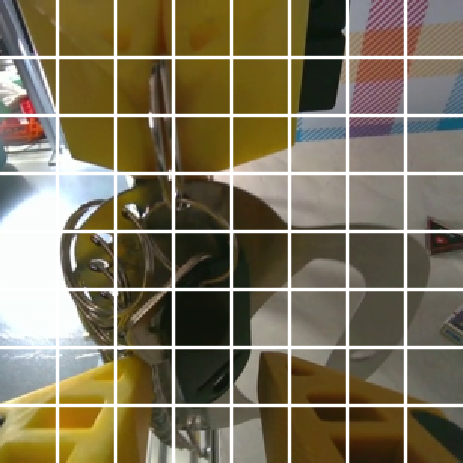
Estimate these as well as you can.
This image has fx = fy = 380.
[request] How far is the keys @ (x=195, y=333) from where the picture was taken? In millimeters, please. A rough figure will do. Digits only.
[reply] 82
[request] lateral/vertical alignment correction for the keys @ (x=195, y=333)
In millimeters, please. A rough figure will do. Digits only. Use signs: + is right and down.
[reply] (-2, -17)
